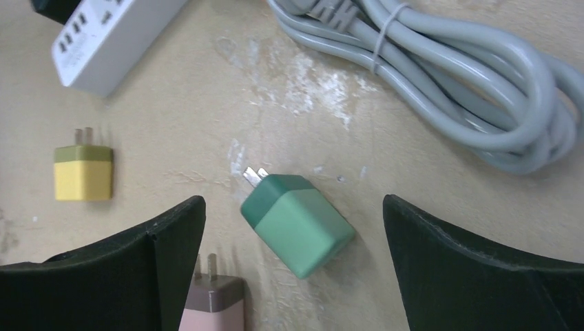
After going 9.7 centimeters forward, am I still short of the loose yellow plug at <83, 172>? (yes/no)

No

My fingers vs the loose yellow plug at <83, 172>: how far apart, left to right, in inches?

left 6.5

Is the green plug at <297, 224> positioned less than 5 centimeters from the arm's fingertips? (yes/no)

Yes

